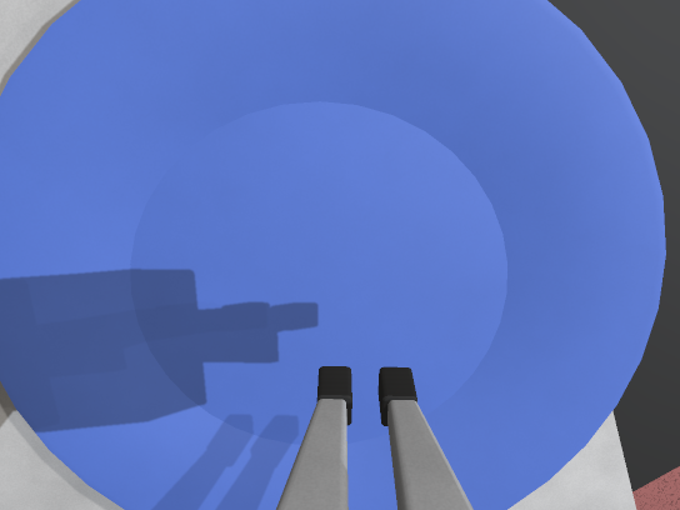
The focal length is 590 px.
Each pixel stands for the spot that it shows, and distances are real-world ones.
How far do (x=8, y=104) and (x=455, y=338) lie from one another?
18.8 cm

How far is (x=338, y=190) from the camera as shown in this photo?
0.222 m

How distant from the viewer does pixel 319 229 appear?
22.7 centimetres

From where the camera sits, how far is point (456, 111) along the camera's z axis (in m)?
0.209

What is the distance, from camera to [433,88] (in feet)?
0.671

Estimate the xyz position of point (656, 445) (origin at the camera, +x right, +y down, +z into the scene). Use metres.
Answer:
(0.150, 0.090, 0.276)

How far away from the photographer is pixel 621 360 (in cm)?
23.8

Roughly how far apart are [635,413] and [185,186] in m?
0.223

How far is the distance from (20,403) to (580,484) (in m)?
0.255

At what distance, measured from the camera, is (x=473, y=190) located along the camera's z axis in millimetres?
223

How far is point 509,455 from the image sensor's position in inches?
10.17

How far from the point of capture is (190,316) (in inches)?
9.45

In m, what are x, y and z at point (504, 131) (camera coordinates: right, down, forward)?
(0.059, -0.044, 0.210)

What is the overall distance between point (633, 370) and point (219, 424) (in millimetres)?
177

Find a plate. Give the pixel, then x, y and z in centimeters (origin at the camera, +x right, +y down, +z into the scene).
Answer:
(311, 231), at (-1.1, -0.9, 22.8)
